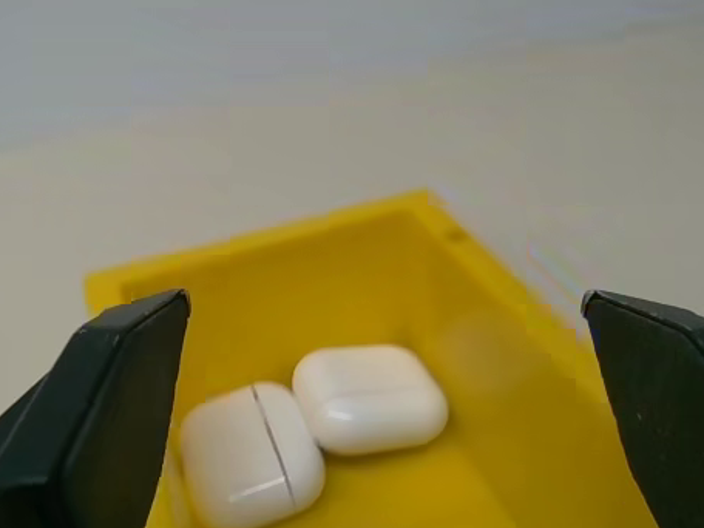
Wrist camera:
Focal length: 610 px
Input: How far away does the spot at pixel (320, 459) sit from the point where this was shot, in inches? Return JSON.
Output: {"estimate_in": 7.5}
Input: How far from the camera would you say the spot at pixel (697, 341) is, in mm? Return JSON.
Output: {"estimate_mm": 75}
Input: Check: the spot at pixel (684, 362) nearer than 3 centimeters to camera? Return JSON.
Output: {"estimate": false}
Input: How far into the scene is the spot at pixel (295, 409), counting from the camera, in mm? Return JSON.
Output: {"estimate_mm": 200}
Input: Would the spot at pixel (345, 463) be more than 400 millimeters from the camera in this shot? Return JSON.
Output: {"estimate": false}
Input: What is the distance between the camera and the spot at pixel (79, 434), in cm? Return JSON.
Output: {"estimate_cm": 6.0}
